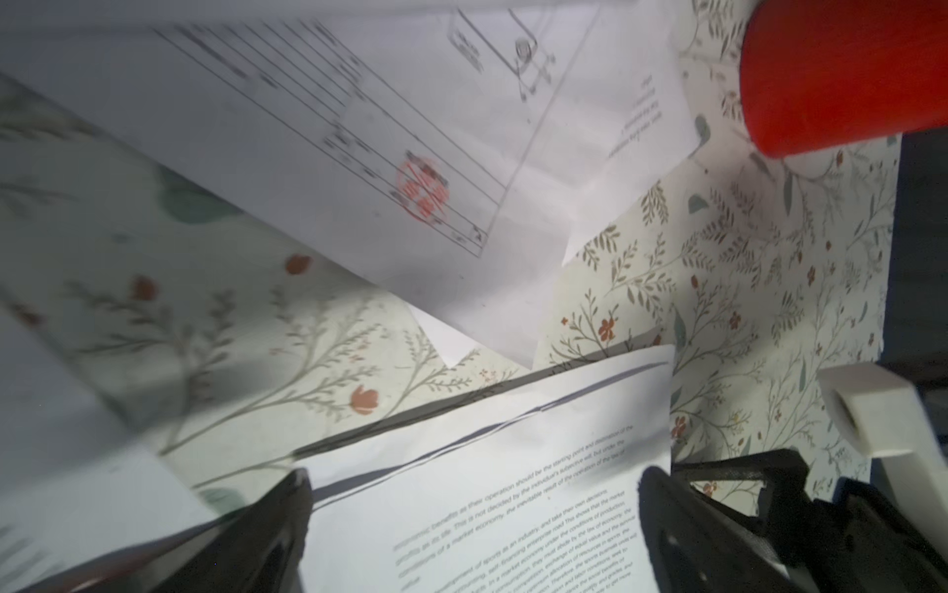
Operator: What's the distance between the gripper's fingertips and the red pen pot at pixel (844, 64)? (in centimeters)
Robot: 28.7 cm.
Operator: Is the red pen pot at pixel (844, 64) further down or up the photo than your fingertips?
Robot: Up.
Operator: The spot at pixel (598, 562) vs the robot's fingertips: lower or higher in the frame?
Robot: Lower.
